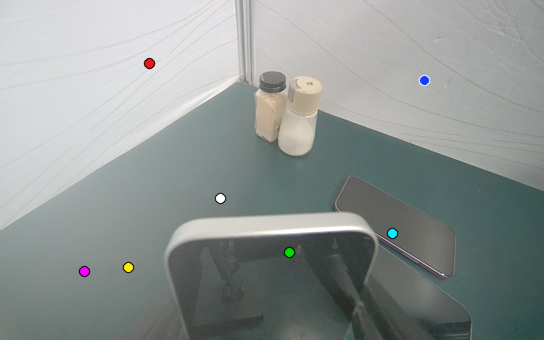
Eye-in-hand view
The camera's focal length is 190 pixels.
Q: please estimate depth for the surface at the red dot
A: 327 mm
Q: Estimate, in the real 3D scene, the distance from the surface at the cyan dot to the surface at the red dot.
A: 448 mm
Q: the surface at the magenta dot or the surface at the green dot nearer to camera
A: the surface at the green dot
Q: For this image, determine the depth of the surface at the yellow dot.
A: 217 mm
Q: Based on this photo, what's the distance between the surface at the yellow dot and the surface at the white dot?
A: 126 mm
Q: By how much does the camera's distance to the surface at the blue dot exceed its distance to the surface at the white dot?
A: 76 mm
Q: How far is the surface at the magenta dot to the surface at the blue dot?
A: 579 mm
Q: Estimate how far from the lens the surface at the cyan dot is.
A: 247 mm
